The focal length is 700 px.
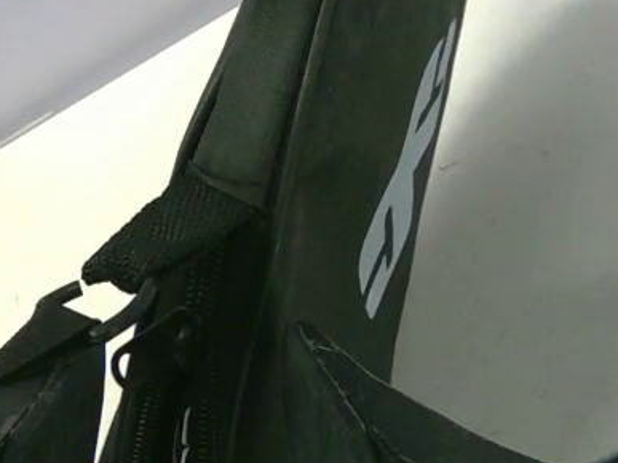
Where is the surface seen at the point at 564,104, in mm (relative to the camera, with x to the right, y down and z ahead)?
(116, -58, 342)

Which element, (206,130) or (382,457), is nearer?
(382,457)

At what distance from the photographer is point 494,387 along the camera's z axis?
305mm

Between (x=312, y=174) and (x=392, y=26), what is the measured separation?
55 mm

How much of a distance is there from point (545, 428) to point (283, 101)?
0.674 ft

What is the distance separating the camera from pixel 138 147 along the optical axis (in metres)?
0.538

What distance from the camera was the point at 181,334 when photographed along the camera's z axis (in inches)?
5.17

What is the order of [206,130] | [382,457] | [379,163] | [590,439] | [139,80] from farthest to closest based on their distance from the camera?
[139,80]
[590,439]
[379,163]
[206,130]
[382,457]

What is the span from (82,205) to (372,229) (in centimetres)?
40.5

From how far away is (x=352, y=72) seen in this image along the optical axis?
166 mm

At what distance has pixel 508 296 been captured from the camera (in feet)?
1.046

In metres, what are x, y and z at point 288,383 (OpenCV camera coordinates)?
(-0.004, 0.029, 0.130)

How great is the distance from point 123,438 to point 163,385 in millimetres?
13

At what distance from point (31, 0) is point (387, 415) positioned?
0.542 metres

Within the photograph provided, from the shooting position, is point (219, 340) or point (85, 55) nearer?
point (219, 340)

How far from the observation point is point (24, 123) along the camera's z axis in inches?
26.17

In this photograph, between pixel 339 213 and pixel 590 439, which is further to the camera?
pixel 590 439

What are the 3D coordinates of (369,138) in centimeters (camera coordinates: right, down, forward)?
(1.5, -2.4, 18.4)

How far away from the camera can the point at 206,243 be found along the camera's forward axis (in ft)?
0.424

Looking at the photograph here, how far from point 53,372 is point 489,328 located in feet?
0.804

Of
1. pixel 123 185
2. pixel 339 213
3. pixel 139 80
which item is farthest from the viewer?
pixel 139 80

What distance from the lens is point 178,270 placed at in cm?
13.1

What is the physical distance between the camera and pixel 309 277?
16.0 centimetres
